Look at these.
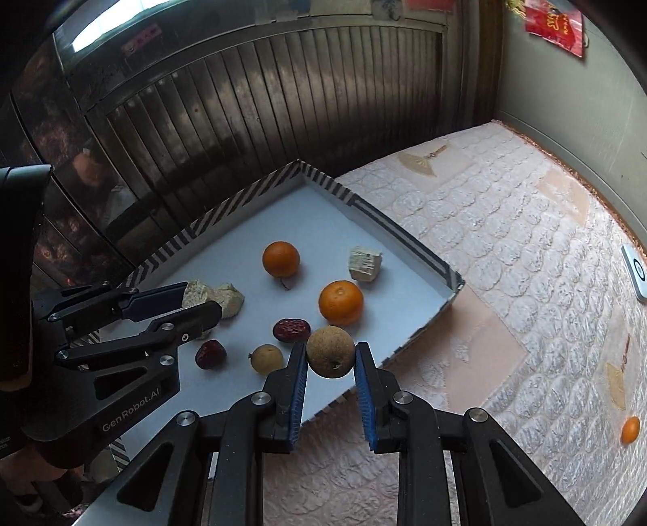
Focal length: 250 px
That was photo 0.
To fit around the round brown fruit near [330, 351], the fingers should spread 2 centimeters.
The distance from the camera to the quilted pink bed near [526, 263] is 20 centimeters.
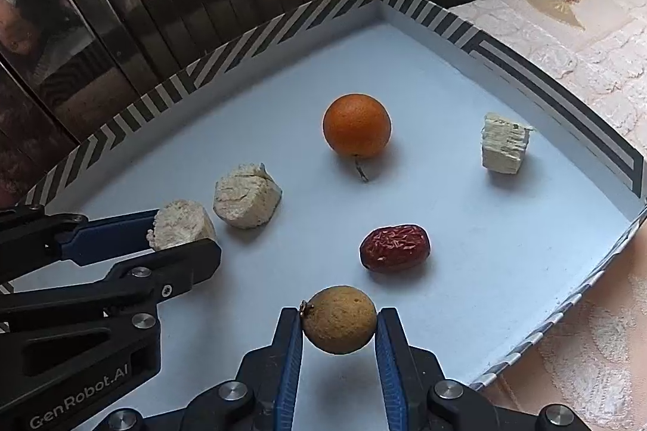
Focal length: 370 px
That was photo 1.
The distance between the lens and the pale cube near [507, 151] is 15 centimeters.
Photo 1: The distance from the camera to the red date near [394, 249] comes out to 14 centimeters.
